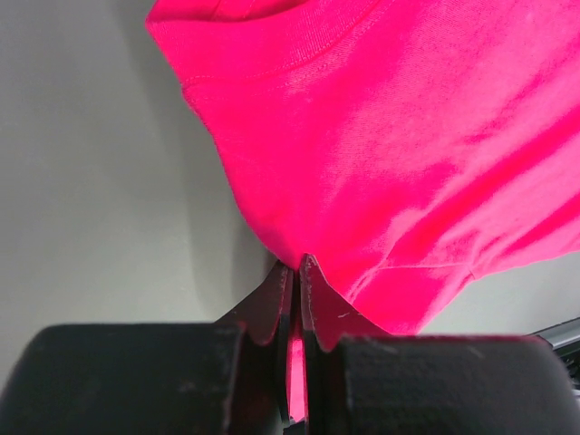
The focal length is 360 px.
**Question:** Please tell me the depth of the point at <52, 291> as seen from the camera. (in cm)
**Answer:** 15.9

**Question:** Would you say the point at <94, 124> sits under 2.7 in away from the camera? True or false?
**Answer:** False.

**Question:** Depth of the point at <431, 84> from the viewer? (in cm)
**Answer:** 17.2

